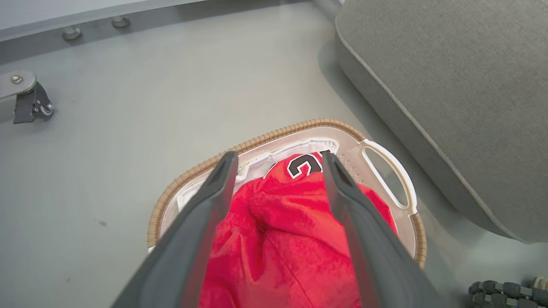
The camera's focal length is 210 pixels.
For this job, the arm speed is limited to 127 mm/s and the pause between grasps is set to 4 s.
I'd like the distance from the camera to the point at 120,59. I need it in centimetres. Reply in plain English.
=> From the look of it, the point at 120,59 is 42.9 centimetres from the camera.
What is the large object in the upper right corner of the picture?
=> It is a grey, fabric-covered piece of furniture that resembles part of a sofa.
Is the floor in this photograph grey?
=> Yes, it is grey.
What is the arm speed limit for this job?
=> The arm speed limit is 127 mm/s.
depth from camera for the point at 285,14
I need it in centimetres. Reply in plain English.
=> Looking through the camera, the point at 285,14 is about 60.2 centimetres away.
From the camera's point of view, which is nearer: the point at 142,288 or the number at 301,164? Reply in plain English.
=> When the point at 142,288 and the number at 301,164 are compared by distance to the camera, the closer is the point at 142,288.
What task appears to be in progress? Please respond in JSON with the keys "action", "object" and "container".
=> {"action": "handling laundry", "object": "red garment", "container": "basket"}
